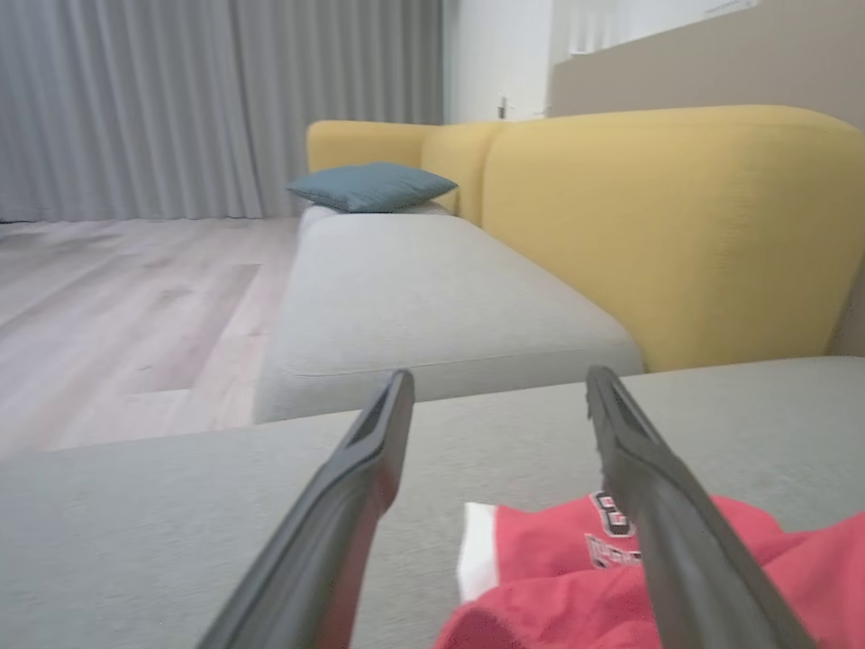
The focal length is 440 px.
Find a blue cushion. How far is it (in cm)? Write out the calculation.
Pixel: (372, 184)
Edge pixels: (288, 187), (457, 187)
Size in pixels = 457 - 288 = 169 px
Real size ≈ 64.5 cm
Depth = focal length * real size / size in pixels = 440 * 64.5 / 169 = 167.9 cm
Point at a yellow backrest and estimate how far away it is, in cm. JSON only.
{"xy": [678, 226], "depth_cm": 65.2}
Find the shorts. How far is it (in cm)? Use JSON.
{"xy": [534, 560], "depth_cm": 20.3}
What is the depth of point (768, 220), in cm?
58.0
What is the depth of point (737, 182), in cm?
57.8
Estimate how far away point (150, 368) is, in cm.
116.7
